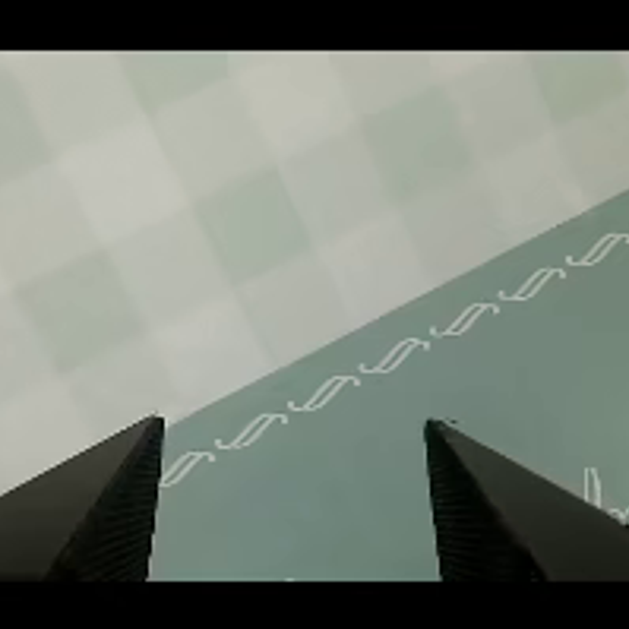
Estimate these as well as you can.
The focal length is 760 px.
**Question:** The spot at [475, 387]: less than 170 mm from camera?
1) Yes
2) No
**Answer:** 2

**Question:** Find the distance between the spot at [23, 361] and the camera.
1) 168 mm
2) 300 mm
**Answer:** 2

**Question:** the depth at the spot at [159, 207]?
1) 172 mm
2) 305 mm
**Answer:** 2

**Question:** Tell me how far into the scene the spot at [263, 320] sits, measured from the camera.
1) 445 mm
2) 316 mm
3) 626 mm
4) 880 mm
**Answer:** 2

